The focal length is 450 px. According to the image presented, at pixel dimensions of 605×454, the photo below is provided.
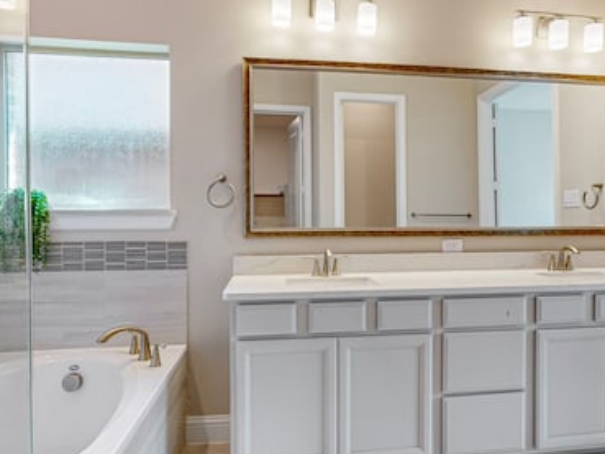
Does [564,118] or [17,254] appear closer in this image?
[17,254]

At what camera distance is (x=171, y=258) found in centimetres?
233

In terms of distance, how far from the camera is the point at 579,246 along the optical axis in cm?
271

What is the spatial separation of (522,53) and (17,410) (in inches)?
115

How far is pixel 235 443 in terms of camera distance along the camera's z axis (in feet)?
6.06

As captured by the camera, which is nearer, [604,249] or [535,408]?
[535,408]

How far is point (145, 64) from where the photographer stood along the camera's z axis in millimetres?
2350

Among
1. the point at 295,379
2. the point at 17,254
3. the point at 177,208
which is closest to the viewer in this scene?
the point at 17,254

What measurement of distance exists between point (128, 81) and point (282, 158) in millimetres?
919

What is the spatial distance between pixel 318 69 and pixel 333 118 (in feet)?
0.90

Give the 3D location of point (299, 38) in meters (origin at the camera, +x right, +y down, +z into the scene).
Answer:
(-0.02, -1.02, 2.40)

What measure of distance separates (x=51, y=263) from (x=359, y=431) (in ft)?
5.56

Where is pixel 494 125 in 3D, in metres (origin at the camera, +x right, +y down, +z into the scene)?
(1.08, -0.58, 2.60)

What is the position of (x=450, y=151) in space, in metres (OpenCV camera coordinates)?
(0.82, -0.42, 2.54)

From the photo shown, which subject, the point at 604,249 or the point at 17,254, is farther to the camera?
the point at 604,249

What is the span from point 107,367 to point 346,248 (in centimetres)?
133

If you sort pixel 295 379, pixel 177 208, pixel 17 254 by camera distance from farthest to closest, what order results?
pixel 177 208 → pixel 295 379 → pixel 17 254

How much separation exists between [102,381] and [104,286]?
0.47 m

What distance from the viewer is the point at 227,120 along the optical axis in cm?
235

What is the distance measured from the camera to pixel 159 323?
2329mm

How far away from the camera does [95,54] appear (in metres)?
2.30

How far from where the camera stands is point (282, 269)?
2367 millimetres

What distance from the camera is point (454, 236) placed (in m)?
2.56
